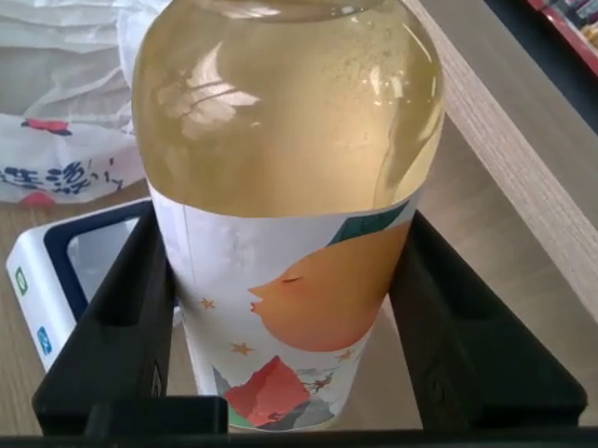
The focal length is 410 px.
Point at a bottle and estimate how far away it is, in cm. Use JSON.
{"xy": [289, 115], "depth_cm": 7.2}
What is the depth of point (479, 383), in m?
0.07
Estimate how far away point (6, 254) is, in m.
0.31
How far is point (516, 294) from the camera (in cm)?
36.8
